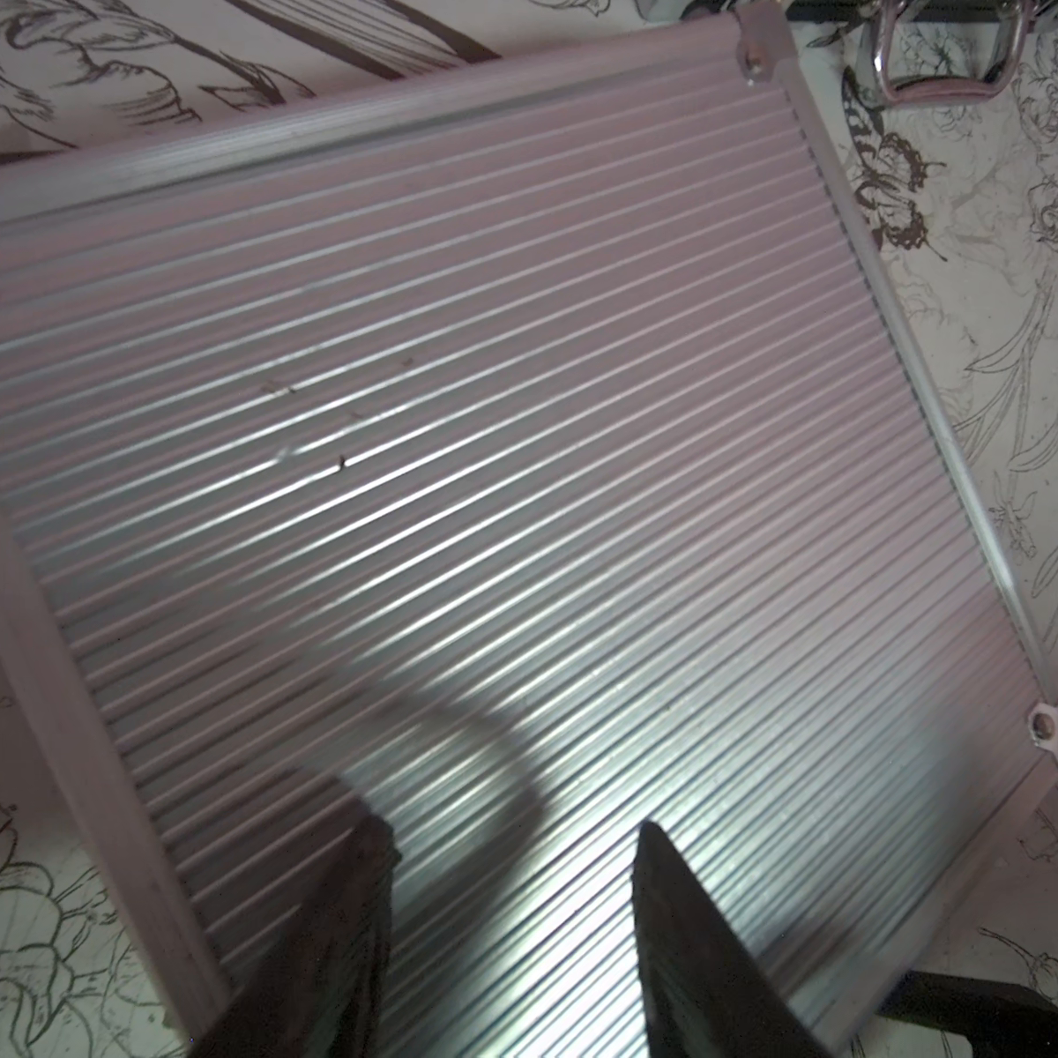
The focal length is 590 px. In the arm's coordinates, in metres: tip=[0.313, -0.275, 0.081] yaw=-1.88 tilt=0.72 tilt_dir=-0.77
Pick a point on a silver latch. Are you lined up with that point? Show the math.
Silver latch: at (1054, 725)
Spot straight below the gripper: (496, 835)
Gap right in the image: about 0.160 m
Gap up in the image: about 0.008 m
Image right, in the arm's axes = (cos(yaw), sin(yaw)) = (cos(-1.88), sin(-1.88)) = (-0.304, -0.953)
Image up, in the arm's axes = (-sin(yaw), cos(yaw)) = (0.953, -0.304)
Move = gap right * image right + gap up * image up = 0.160 * (-0.304, -0.953) + 0.008 * (0.953, -0.304) = (-0.041, -0.155) m
Target = tip + move = (0.313, -0.275) + (-0.041, -0.155) = (0.272, -0.430) m
Distance to move = sqrt((-0.041)^2 + (-0.155)^2) = 0.160 m
Lined up (within 0.02 m)? 0.160 >= 0.02, so no
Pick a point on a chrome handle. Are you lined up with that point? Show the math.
Chrome handle: at (920, 90)
Spot straight below the gripper: (496, 835)
Gap right in the image: about 0.208 m
Gap up in the image: about 0.244 m
Image right, in the arm's axes = (cos(yaw), sin(yaw)) = (cos(-1.88), sin(-1.88)) = (-0.304, -0.953)
Image up, in the arm's axes = (-sin(yaw), cos(yaw)) = (0.953, -0.304)
Move = gap right * image right + gap up * image up = 0.208 * (-0.304, -0.953) + 0.244 * (0.953, -0.304) = (0.169, -0.272) m
Target = tip + move = (0.313, -0.275) + (0.169, -0.272) = (0.482, -0.547) m
Distance to move = sqrt(0.169^2 + (-0.272)^2) = 0.320 m
Lined up (within 0.02 m)? 0.320 >= 0.02, so no
